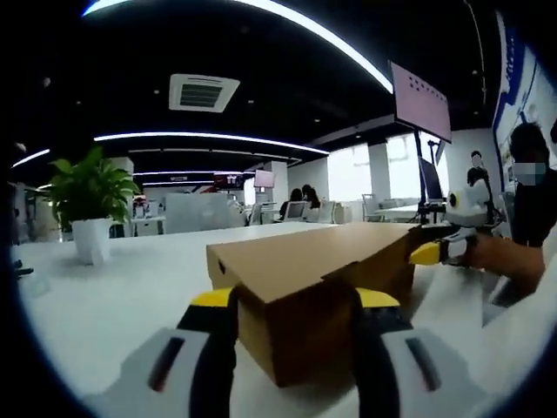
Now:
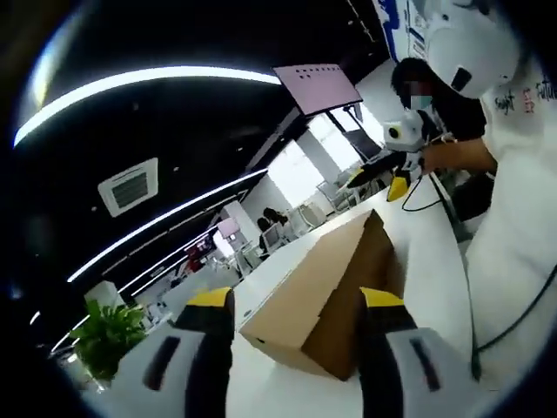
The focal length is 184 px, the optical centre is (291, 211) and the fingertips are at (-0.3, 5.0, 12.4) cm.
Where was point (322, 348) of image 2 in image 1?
[285, 328]
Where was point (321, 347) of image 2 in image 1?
[285, 326]
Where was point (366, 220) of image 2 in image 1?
[406, 233]
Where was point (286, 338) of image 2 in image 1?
[255, 282]
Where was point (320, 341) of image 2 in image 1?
[288, 318]
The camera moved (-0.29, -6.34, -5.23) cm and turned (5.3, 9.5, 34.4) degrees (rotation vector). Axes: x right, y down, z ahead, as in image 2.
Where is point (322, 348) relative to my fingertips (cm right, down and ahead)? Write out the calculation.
In image 1: (285, 328)
Lens distortion: too large to triangulate
Depth: about 14.3 cm
Right of the camera: about 3.0 cm
Down from the camera: about 13.6 cm
Offset = (right, down, depth) - fingertips = (3.0, 13.6, 14.3) - (-0.3, 5.0, 12.4) = (3.3, 8.6, 1.9) cm
Between the fingers? no
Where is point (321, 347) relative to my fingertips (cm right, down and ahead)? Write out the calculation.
In image 1: (285, 326)
Lens distortion: too large to triangulate
Depth: about 14.3 cm
Right of the camera: about 3.0 cm
Down from the camera: about 13.4 cm
Offset = (right, down, depth) - fingertips = (3.0, 13.4, 14.3) - (-0.3, 5.0, 12.4) = (3.3, 8.4, 1.9) cm
Between the fingers? no
